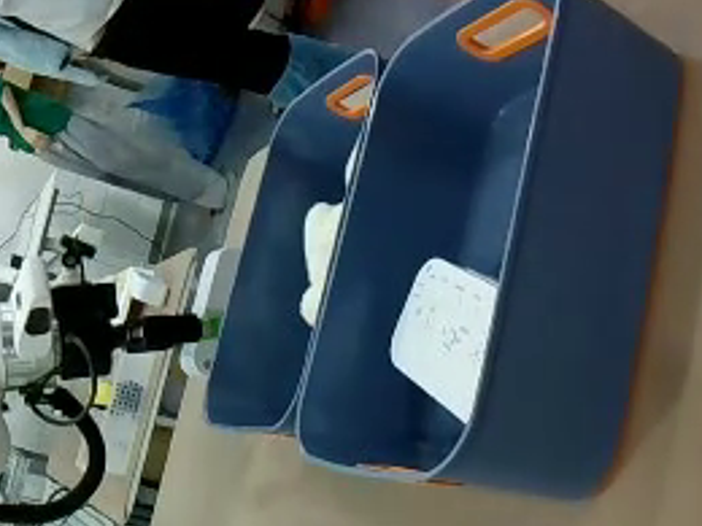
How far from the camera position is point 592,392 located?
456 mm

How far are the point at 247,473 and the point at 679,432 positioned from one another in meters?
0.533

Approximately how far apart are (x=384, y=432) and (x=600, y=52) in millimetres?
274

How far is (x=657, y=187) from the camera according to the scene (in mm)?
492

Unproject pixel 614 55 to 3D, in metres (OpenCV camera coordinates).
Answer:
(0.134, -0.107, 0.481)

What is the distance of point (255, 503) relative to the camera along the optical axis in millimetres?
852

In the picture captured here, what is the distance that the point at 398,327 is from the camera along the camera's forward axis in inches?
23.01

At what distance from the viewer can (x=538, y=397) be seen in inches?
17.25

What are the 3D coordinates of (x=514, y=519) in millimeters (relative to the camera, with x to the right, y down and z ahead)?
(91, 139, 522)

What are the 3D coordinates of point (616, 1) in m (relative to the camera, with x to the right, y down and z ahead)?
(0.170, -0.169, 0.598)

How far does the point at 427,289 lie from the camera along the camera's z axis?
567mm

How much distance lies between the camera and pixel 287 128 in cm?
82.2

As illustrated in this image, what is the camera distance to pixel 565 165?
45.8 cm

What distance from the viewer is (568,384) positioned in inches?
17.66
